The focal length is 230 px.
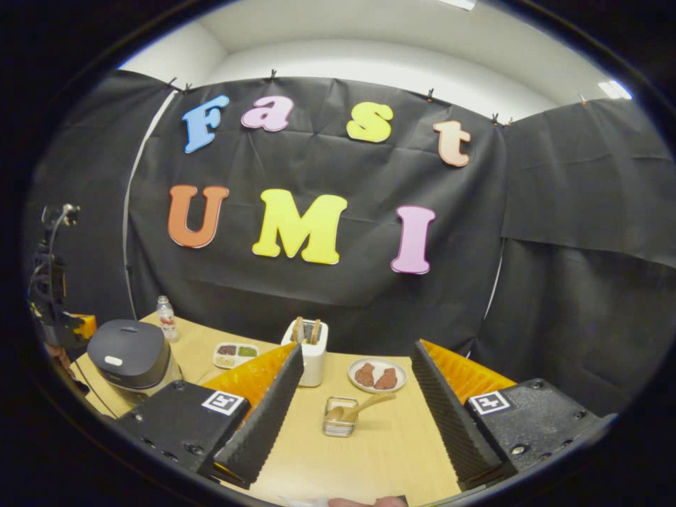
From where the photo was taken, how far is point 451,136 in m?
0.85

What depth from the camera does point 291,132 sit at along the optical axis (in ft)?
2.79

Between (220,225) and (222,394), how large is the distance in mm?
932

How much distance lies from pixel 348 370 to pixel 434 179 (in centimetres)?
92.3

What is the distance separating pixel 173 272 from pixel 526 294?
1.52 meters

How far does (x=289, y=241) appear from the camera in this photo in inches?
35.41

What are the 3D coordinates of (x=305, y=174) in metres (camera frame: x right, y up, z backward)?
(-0.137, 0.368, -0.885)

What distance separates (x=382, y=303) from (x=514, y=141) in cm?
114.7

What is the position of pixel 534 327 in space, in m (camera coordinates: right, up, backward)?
(0.742, -0.319, -0.570)

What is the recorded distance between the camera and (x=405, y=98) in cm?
84.1

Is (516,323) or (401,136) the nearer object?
(516,323)

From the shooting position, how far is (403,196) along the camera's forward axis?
89.0cm

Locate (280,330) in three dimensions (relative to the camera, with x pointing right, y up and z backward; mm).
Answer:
(-251, -372, -902)

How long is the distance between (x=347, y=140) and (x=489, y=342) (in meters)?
1.20

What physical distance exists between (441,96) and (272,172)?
39.42 inches

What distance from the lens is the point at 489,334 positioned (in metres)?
0.80

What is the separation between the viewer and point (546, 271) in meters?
0.58

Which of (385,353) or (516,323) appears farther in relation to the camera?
(385,353)

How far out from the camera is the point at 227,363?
59.9 centimetres

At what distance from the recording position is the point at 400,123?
863mm
